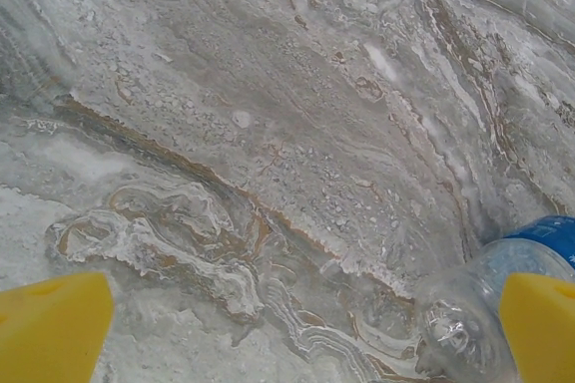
What's the distance from the claw tips to the bottle? Use a full sentence.
From the fingertips, the distance to the bottle comes to 20 cm.
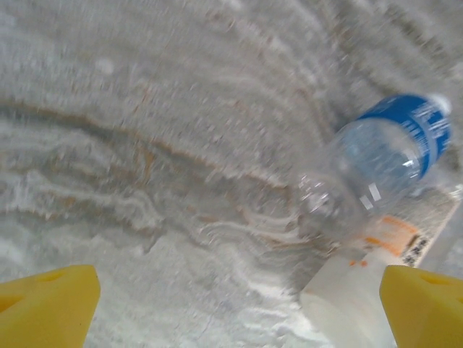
What's the distance from the claw tips to the blue-labelled bottle? Use a full sentence.
From the fingertips, the distance to the blue-labelled bottle comes to 14 cm.
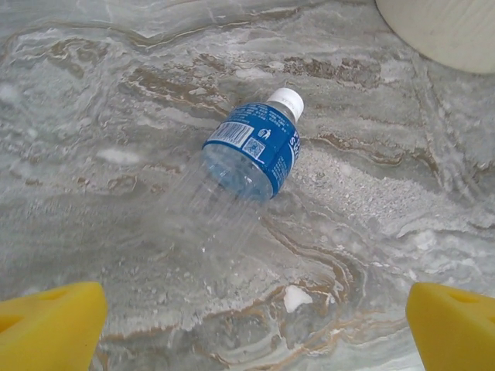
What's the distance from the claw tips to the bottle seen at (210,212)? Use a full sentence.
From the fingertips, the distance to the bottle comes to 15 cm.
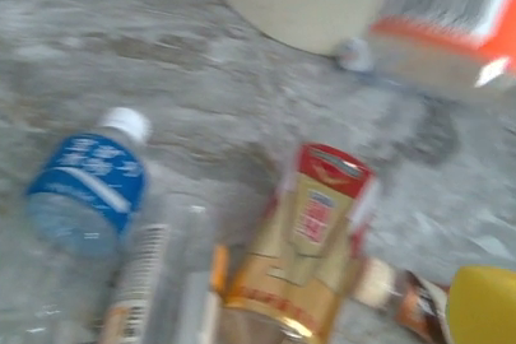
What's the distance from the claw tips to the blue-labelled bottle? Use a full sentence.
From the fingertips, the distance to the blue-labelled bottle comes to 18 cm.
